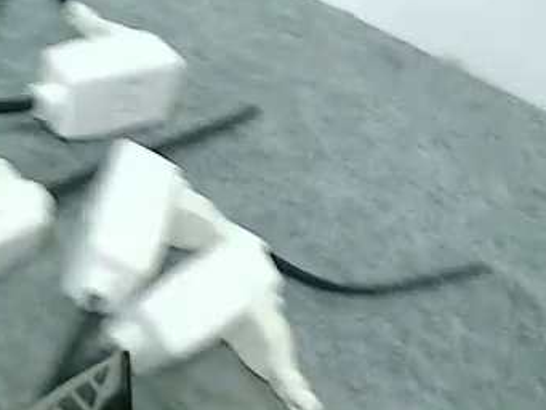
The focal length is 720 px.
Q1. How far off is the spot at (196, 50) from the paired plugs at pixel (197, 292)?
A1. Roughly 166 millimeters.

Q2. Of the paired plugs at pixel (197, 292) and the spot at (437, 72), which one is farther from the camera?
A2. The spot at (437, 72), I'd say.

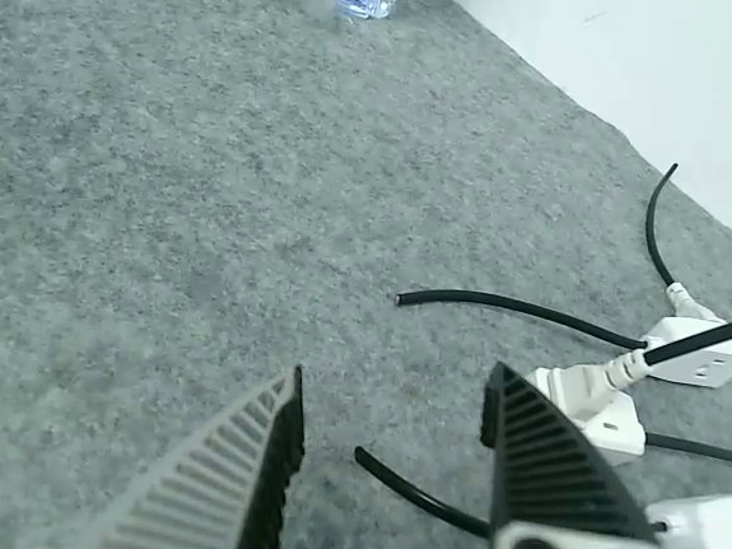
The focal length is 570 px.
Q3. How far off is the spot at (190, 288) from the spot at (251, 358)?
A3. Roughly 35 millimeters.

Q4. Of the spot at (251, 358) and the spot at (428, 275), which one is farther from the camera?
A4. The spot at (428, 275), I'd say.

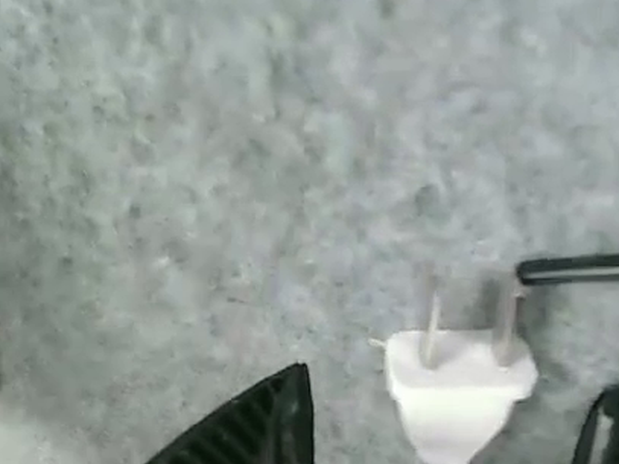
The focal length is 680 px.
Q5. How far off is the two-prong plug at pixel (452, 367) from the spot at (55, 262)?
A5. Roughly 106 millimeters.

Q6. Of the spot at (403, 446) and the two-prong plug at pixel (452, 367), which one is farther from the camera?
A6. The spot at (403, 446), I'd say.

